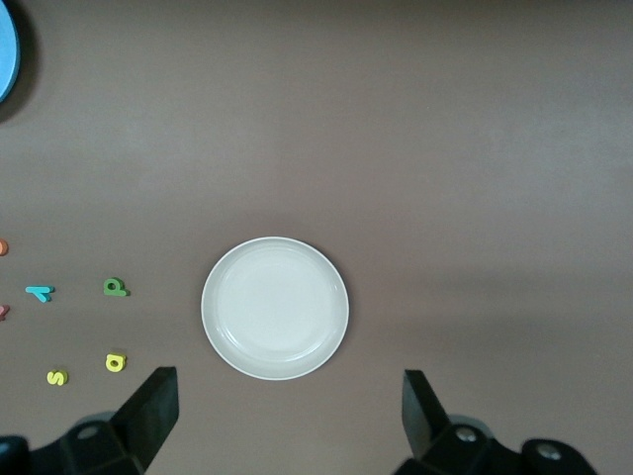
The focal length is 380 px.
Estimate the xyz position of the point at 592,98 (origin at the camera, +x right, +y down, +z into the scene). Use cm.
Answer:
(35.8, -18.3, 49.5)

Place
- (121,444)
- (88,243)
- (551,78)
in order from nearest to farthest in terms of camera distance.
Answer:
(121,444) → (551,78) → (88,243)

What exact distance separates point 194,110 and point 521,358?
1.859 ft

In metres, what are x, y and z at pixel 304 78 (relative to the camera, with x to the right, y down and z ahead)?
(-0.020, -0.211, 0.503)

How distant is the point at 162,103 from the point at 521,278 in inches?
21.38

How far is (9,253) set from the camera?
1.779 ft

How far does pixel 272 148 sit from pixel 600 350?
534mm

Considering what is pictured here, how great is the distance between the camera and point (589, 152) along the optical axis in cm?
50.2

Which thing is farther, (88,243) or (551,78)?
(88,243)

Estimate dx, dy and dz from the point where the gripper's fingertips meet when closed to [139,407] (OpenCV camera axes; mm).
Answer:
(-45, -7, -45)

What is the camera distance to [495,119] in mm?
501

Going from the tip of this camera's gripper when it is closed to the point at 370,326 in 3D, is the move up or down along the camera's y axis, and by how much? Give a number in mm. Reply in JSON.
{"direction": "down", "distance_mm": 62}

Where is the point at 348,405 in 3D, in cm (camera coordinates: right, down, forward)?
(4.3, 24.0, 55.0)

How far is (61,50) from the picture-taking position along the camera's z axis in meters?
0.509

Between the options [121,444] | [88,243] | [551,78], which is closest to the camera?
[121,444]

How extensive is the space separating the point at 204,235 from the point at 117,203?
5.09 inches

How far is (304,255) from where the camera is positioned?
516 mm

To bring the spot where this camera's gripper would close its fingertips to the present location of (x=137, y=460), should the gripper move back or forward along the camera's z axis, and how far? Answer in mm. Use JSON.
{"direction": "back", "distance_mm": 48}

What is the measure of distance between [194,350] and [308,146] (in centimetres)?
33.1

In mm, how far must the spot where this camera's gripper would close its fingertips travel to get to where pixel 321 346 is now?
376

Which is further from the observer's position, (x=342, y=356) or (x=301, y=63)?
(x=342, y=356)

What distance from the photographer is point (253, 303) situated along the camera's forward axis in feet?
1.748

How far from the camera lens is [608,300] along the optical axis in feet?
1.711

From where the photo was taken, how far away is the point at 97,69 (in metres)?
0.510

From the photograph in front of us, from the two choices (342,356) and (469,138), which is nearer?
(469,138)

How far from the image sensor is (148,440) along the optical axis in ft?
0.405

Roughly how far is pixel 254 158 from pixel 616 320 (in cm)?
54.5
